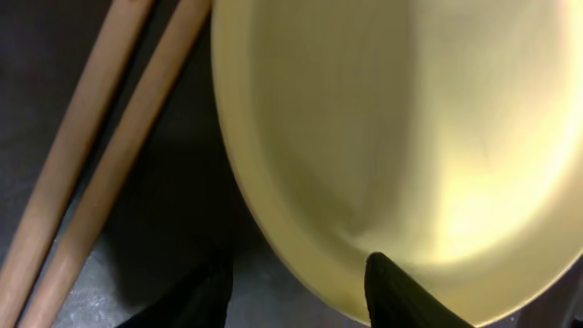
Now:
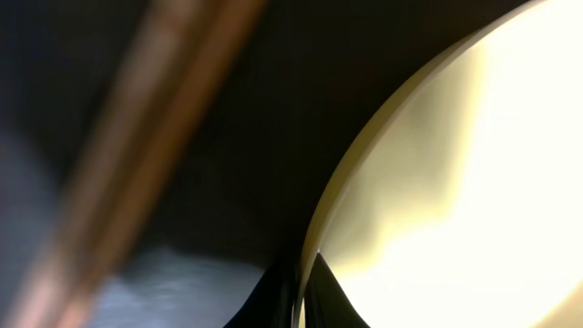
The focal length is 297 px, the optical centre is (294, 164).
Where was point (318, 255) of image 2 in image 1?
on the gripper
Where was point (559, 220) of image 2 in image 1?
[506, 218]
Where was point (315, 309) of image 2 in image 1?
on the gripper
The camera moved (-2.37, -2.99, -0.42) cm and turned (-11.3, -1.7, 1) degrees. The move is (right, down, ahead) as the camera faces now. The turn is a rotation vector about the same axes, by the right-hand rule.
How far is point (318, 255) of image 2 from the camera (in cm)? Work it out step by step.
Match in image 1: it moves with the camera, so can't triangulate
Depth by eye: about 9.1 cm
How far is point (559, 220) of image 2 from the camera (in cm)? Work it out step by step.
Match in image 1: (506, 218)
Lens distortion: small
Corrected for the turn = (506, 218) rotated by (11.3, 1.7, -1) degrees = (517, 156)
Parallax in y = 156 - 220 = -64 px
Pixels from centre = 156 - 164 = -8 px
Depth = (focal length * move down - pixels from centre * move ahead) / parallax = (297 * (-2.99) - (-8) * (-0.42)) / (-64) = (-888.03 - 3.36) / (-64) = -891.39 / (-64) = 13.9 cm
